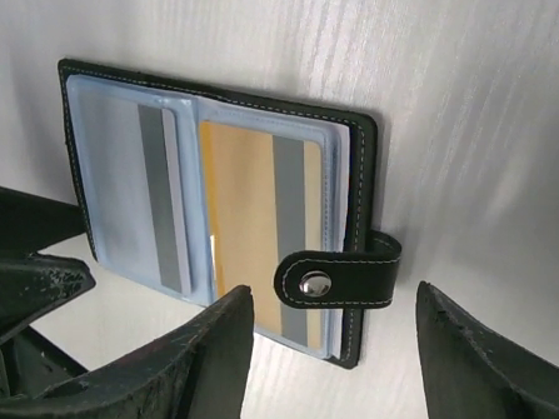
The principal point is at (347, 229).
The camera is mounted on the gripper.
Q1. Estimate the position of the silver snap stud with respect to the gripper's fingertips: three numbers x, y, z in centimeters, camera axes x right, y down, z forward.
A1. [-0.6, -0.3, 0.2]

